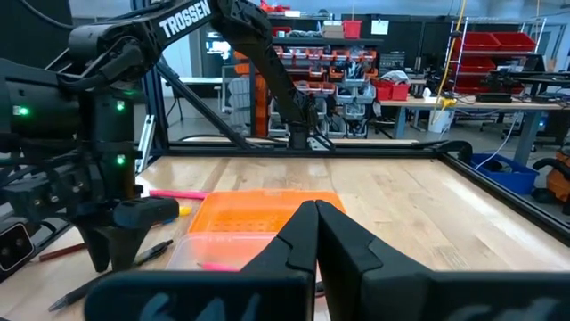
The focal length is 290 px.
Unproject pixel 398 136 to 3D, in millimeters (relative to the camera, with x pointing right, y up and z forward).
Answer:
(1019, 223, 2605)

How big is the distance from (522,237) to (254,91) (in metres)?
2.391

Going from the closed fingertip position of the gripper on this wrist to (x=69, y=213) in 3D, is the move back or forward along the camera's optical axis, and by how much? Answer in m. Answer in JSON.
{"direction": "forward", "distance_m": 0.158}

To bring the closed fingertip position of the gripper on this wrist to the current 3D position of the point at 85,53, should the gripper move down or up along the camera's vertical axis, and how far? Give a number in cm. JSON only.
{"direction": "up", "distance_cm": 12.6}

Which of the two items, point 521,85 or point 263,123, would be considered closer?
point 263,123

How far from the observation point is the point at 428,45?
3611mm

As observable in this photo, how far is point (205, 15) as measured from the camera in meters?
0.400

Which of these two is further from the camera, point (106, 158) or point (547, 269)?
point (547, 269)

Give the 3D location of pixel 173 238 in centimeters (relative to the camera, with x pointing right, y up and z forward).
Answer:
(-16.2, -11.0, 41.0)

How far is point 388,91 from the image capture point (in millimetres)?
2315

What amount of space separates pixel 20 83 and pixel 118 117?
7.5 centimetres

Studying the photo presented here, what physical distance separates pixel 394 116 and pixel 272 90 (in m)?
2.516

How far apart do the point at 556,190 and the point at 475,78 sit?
71.40 inches

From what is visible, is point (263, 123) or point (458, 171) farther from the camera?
point (263, 123)

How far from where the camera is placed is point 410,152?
2.428 ft

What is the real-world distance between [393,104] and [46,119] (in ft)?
7.474

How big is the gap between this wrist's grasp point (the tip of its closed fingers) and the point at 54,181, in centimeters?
26.1

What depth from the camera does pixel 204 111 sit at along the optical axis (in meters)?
0.719

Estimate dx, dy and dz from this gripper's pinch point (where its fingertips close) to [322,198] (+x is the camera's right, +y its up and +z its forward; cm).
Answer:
(5.0, -4.3, 37.0)

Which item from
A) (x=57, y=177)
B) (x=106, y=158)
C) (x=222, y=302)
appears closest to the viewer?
(x=222, y=302)

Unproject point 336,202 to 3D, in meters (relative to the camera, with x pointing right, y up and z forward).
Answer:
(0.081, -0.067, 0.469)

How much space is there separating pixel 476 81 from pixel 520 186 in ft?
5.665

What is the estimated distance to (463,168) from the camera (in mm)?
639

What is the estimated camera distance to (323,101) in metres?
2.279

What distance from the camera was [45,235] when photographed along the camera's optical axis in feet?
1.321

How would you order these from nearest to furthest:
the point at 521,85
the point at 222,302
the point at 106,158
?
1. the point at 222,302
2. the point at 106,158
3. the point at 521,85

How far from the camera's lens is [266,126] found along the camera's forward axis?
2577 mm
